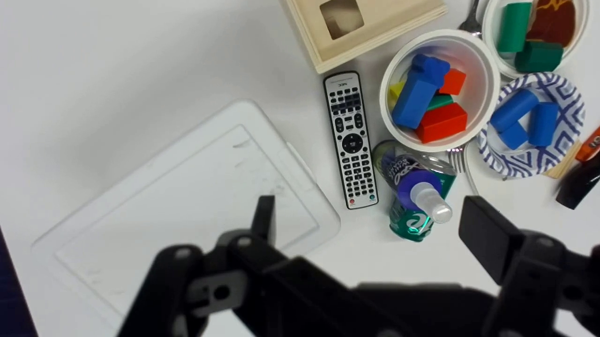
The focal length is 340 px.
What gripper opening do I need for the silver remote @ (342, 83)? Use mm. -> 49 mm
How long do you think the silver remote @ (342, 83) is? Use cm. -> 20.6 cm
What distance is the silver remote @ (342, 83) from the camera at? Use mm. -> 473 mm
